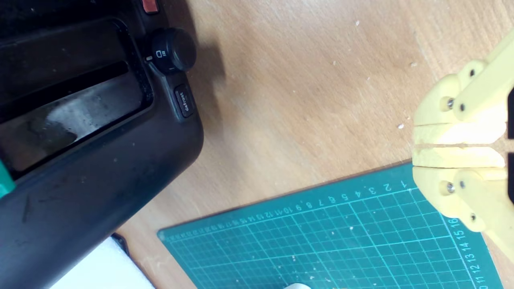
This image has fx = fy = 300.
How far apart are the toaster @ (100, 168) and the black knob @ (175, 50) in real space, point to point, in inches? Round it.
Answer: 4in.
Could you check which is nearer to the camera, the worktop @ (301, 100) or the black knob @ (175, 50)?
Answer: The black knob.
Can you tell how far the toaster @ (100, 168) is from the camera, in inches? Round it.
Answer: 8in.
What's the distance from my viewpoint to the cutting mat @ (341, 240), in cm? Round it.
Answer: 34cm.
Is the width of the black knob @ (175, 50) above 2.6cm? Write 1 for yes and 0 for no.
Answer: 1
